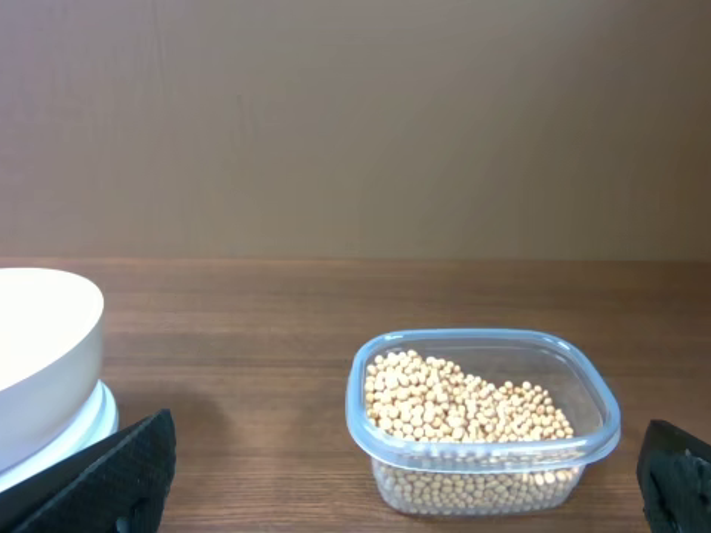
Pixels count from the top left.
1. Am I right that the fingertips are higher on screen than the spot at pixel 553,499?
yes
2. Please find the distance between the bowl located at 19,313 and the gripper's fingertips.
36.9 centimetres
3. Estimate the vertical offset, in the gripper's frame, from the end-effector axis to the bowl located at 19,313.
10.0 centimetres down
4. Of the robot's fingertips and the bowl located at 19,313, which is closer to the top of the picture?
the bowl located at 19,313
